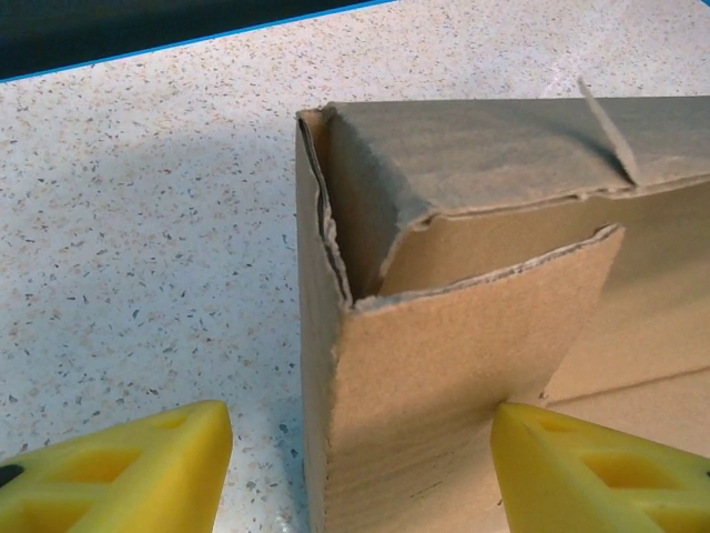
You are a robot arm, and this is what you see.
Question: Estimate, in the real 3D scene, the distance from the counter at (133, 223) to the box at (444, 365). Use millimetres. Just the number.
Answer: 215

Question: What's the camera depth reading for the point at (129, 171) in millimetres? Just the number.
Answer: 250

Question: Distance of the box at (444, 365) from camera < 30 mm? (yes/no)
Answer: no

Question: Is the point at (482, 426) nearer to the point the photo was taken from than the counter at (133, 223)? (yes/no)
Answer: yes

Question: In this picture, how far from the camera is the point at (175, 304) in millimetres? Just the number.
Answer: 217

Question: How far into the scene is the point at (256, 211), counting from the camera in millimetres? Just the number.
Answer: 253

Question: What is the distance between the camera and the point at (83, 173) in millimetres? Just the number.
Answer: 243

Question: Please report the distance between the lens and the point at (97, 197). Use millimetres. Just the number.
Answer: 238

